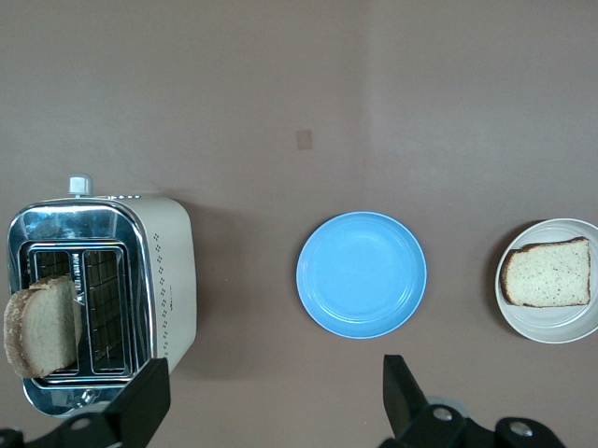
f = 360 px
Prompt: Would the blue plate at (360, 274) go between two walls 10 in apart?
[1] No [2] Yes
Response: 2

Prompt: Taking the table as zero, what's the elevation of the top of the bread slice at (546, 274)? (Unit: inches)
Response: 0.8 in

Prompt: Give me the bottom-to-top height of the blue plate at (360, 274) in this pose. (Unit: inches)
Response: 0.7 in

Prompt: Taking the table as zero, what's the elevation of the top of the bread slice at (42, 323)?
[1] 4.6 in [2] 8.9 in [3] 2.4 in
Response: 2

